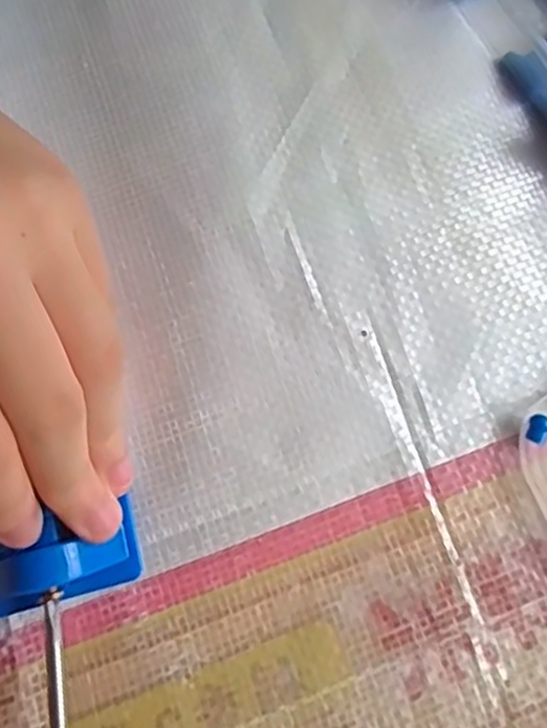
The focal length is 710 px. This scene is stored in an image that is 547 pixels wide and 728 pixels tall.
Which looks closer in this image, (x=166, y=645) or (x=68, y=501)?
(x=68, y=501)

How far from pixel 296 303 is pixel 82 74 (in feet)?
0.320

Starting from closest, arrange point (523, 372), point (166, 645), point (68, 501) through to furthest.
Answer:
point (68, 501) → point (166, 645) → point (523, 372)

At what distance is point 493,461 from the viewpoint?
21.6cm

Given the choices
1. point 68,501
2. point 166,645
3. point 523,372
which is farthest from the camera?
point 523,372

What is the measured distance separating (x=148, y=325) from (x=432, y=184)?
0.316 ft

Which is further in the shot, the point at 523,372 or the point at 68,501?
the point at 523,372

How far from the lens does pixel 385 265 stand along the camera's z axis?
0.213 m

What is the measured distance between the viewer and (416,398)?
213 millimetres

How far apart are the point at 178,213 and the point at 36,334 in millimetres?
77

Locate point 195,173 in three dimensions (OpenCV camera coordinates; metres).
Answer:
(-0.023, -0.057, 0.206)

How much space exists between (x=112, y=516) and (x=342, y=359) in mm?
75

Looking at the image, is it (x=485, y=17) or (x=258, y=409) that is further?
(x=485, y=17)

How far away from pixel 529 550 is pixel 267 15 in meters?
0.171

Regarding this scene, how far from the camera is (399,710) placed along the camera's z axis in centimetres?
20.6

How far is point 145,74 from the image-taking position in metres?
0.206

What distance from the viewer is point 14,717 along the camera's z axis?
0.627ft

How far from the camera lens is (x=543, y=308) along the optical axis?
22.1cm

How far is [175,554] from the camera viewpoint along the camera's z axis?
20.0 cm

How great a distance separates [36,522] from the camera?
0.570ft

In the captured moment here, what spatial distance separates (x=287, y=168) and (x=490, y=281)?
2.66 inches

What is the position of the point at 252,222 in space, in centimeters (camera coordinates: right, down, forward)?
(-0.6, -4.2, 20.6)

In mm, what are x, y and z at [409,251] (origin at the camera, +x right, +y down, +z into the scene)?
(40, -34, 215)
